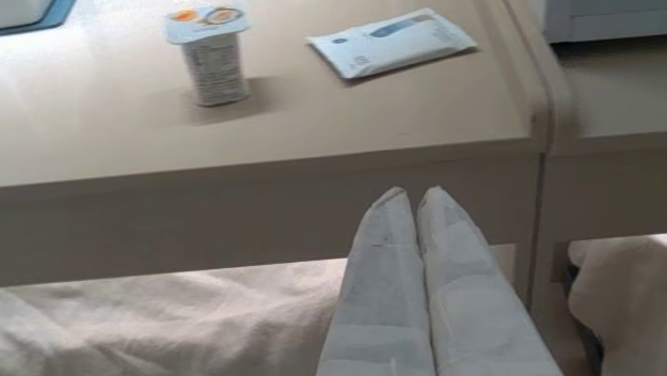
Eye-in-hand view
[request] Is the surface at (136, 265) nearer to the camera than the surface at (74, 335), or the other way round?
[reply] The surface at (136, 265).
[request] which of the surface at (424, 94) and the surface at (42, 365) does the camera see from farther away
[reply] The surface at (42, 365).
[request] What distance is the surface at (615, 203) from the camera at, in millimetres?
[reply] 530 millimetres.
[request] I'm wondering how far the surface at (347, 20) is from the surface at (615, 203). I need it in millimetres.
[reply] 308 millimetres.
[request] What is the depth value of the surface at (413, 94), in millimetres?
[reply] 554 millimetres.
